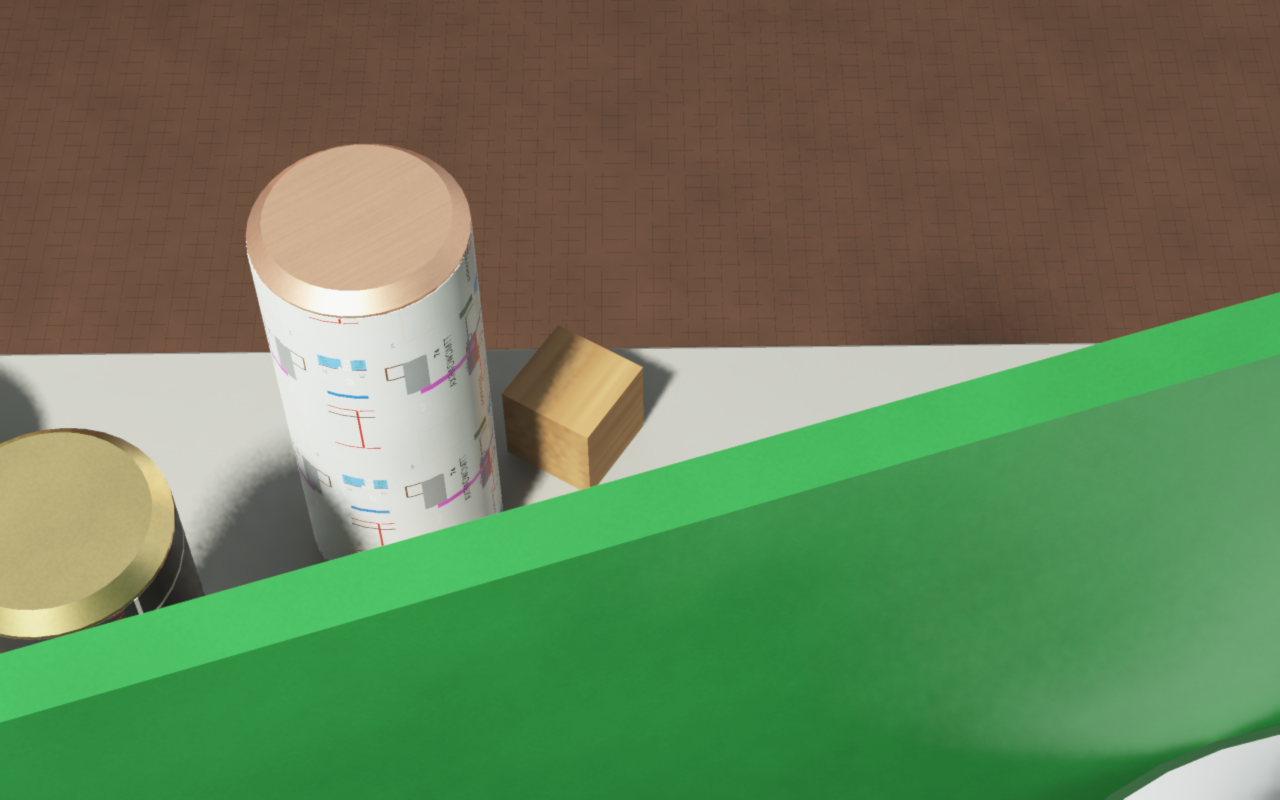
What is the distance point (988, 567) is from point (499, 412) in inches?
10.30

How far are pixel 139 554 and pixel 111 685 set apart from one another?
0.119 meters

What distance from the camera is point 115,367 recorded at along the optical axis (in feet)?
2.195

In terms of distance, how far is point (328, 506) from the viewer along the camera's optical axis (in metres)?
0.589

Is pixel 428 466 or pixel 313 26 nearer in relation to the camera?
pixel 428 466

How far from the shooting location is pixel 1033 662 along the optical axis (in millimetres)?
460

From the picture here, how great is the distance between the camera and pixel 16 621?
46.6 centimetres

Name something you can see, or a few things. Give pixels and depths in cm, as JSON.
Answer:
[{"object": "can", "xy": [377, 344], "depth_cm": 52.4}]

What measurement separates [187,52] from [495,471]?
1387 millimetres

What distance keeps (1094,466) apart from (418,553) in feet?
0.404

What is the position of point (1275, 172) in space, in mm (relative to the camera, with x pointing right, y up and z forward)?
(515, 184, 1822)

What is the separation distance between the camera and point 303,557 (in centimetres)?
62.9

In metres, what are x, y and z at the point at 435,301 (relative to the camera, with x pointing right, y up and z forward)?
(-0.048, 0.023, 0.523)

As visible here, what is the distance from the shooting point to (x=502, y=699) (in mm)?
400

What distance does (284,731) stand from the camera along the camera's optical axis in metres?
0.384

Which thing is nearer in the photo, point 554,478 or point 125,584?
point 125,584

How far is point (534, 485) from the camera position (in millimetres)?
643

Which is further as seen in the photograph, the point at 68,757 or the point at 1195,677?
the point at 1195,677
